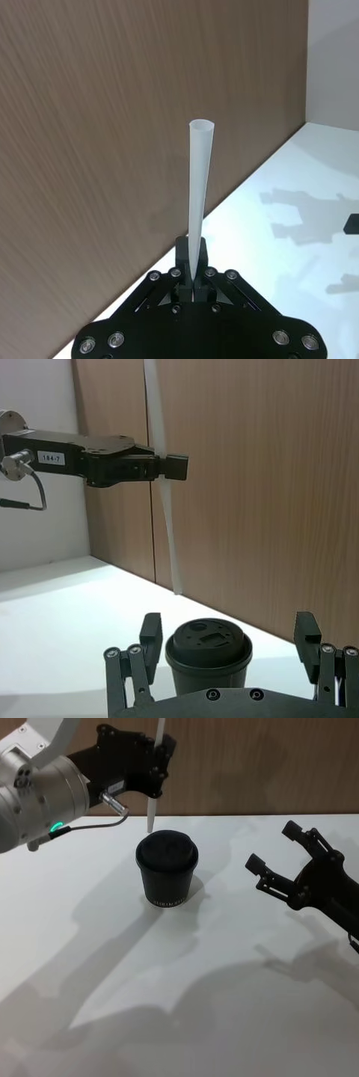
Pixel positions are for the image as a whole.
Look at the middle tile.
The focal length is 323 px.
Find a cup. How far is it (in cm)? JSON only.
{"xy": [209, 654], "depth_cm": 29.7}
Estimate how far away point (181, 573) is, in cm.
69.6
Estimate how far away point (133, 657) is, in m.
0.149
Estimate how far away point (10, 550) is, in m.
0.874
